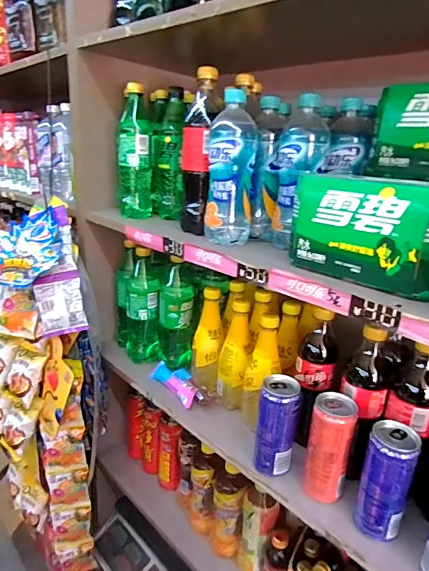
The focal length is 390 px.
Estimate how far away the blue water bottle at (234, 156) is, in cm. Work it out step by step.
Opposite edges: (236, 87), (222, 245)
True size ≈ 23.9 cm
Size in pixels = √((236 - 222)² + (245 - 87)²) = 159 px
Distance = focal length × true size / size in pixels = 390 × 23.9 / 159 = 58.6 cm
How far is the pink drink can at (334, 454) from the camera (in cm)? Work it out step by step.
Opposite edges: (339, 392), (318, 502)
True size ≈ 15.6 cm
Size in pixels = √((339 - 318)² + (502 - 392)²) = 112 px
Distance = focal length × true size / size in pixels = 390 × 15.6 / 112 = 54.3 cm
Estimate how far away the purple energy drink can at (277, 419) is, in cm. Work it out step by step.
Opposite edges: (283, 375), (268, 476)
True size ≈ 15.3 cm
Size in pixels = √((283 - 268)² + (476 - 375)²) = 102 px
Distance = focal length × true size / size in pixels = 390 × 15.3 / 102 = 58.5 cm
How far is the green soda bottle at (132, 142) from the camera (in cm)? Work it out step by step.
Opposite edges: (131, 81), (134, 219)
True size ≈ 26.6 cm
Size in pixels = √((134 - 131)² + (219 - 81)²) = 138 px
Distance = focal length × true size / size in pixels = 390 × 26.6 / 138 = 75.2 cm
